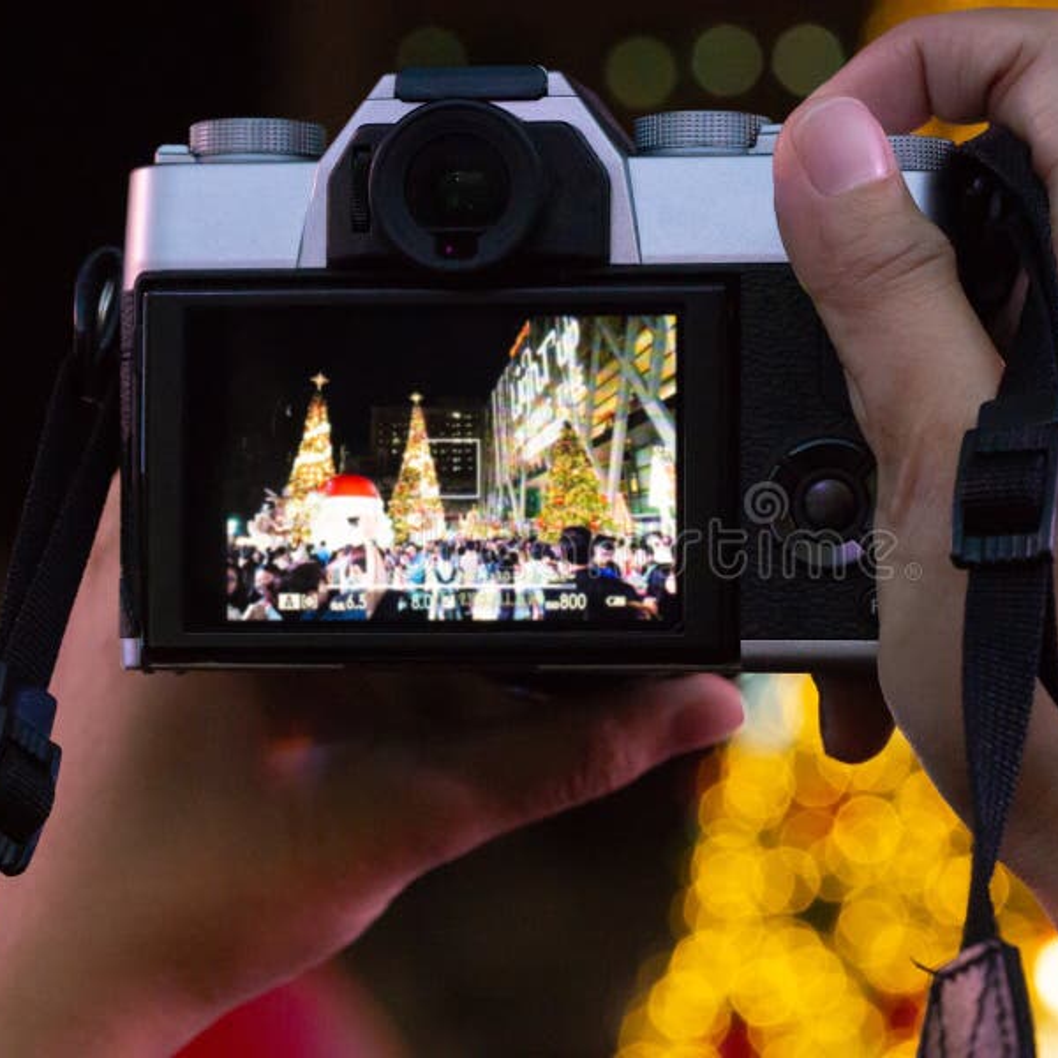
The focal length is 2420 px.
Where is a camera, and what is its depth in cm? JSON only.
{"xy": [489, 392], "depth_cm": 34.5}
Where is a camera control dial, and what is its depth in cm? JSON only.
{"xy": [258, 138], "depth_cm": 35.2}
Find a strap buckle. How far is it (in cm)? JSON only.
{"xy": [1013, 478], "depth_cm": 29.8}
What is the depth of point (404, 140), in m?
0.345
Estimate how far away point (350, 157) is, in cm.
34.8
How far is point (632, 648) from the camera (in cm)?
34.5
